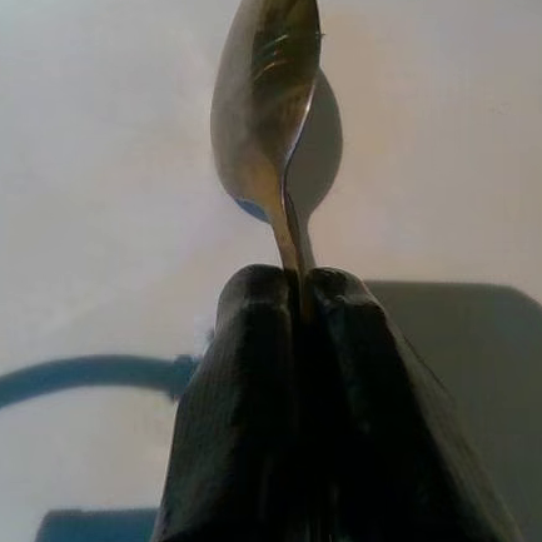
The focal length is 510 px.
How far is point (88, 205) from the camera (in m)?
0.112
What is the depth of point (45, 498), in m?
0.083
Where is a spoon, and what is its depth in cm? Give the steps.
Location: (272, 50)
Edges: (212, 132), (298, 136)
Size in pixels = √((298 − 212)² + (136 − 132)²) = 86 px
True size ≈ 2.1 cm
Depth = focal length × true size / size in pixels = 510 × 2.1 / 86 = 12.5 cm
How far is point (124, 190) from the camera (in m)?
0.115
